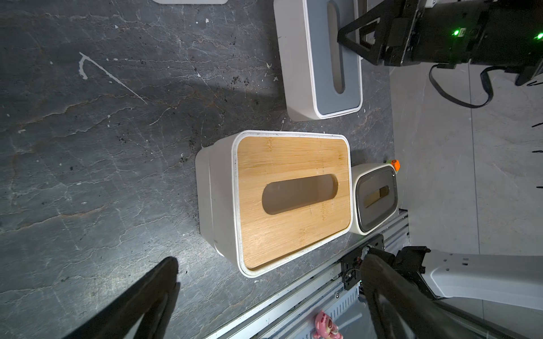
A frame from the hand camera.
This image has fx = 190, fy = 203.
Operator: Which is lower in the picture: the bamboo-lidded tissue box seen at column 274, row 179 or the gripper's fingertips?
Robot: the gripper's fingertips
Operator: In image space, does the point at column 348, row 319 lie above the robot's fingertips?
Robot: no
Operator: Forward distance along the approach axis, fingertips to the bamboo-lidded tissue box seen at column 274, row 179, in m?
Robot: 0.096
